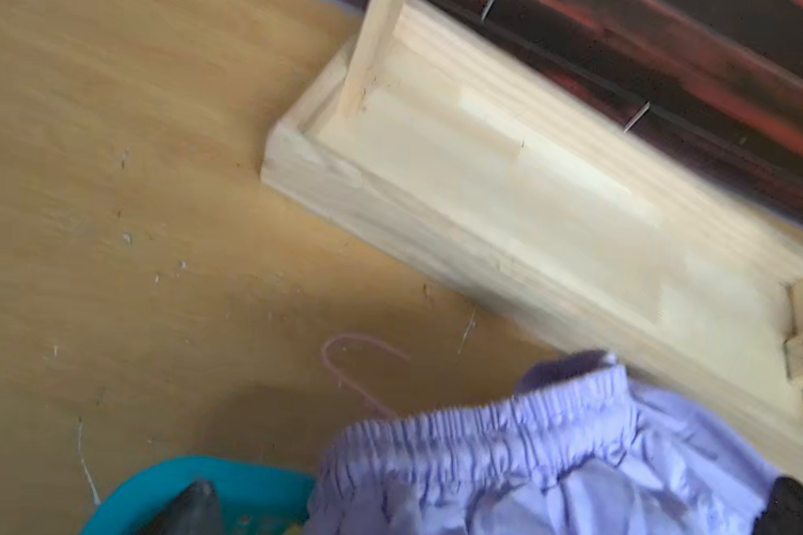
To be in line with the elastic waistband at (483, 427), the fingertips should slide 1 millimeter to the right.
The gripper's remaining advance to be level with the elastic waistband at (483, 427) is 110 millimeters.
